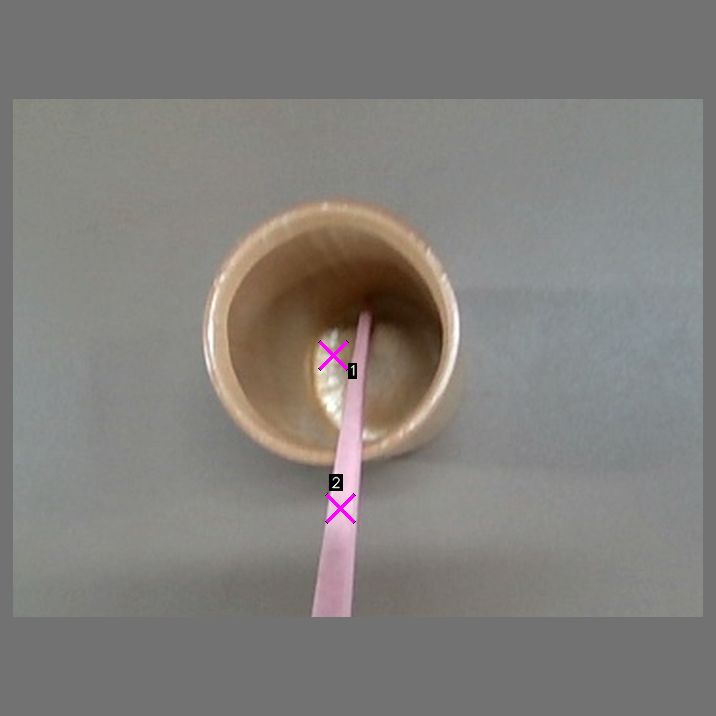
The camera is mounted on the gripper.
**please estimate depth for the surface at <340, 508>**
~191 millimeters.

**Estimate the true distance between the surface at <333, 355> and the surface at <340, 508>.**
~160 millimeters.

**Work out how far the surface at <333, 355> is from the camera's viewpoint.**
~346 millimeters.

